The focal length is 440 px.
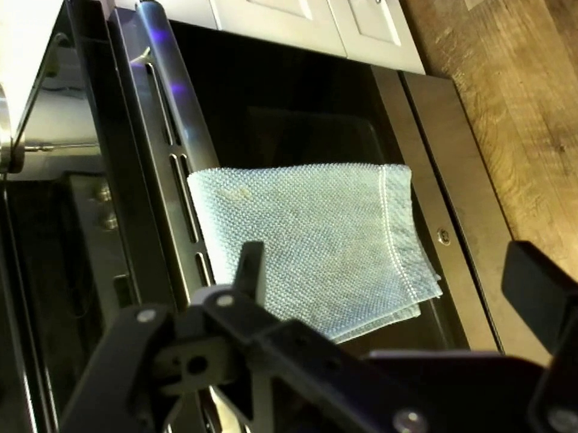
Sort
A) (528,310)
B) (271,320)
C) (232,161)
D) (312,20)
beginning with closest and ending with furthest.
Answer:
(271,320), (528,310), (232,161), (312,20)

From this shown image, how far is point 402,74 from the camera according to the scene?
95.4 cm

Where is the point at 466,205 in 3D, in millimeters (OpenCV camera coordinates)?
(389, -24, 951)

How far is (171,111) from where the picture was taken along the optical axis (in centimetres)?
49.1

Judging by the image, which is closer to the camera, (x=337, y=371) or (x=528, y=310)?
(x=337, y=371)

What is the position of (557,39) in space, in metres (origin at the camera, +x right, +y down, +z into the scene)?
(0.588, -0.387, 0.946)

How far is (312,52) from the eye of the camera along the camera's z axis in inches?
30.54

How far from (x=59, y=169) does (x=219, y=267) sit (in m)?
0.312

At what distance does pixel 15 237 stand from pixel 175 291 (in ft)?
1.941

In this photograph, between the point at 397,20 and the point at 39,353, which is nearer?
the point at 39,353

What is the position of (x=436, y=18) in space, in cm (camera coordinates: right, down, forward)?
(38.2, -51.2, 112.8)

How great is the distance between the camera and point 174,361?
0.112 metres

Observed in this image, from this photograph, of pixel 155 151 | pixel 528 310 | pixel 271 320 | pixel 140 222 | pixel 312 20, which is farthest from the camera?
pixel 312 20

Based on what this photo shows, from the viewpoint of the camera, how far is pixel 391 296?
57.3cm

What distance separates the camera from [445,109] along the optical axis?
1029 mm

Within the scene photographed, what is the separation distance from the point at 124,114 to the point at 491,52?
0.909m

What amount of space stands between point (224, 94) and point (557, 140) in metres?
0.789

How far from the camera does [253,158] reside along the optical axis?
60.5 centimetres

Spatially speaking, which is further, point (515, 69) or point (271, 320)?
point (515, 69)

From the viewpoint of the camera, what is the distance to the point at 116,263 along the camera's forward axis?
48.1 centimetres

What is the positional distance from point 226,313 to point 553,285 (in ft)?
0.310

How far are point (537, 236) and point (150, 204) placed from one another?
0.925m

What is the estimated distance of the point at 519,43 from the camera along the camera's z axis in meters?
1.001
